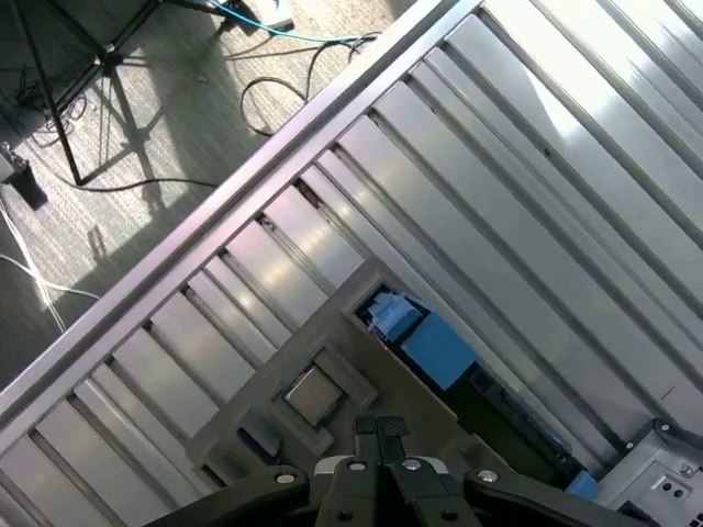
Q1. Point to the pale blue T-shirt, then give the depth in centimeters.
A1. not found

Q2. distance the spot at (313,402) and the spot at (132,358)
[centimeters]
A2. about 14.5 cm

Q3. Where in the image do you see a square processor chip, and how far from the camera (in centimeters)?
A3. (315,392), 31.6 cm

